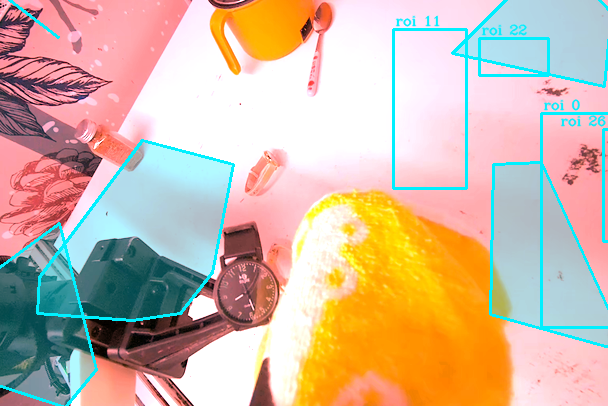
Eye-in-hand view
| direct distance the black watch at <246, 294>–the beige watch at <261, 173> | 31.3 centimetres |
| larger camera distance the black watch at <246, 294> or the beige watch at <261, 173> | The beige watch |
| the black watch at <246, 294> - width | 3.5 centimetres |
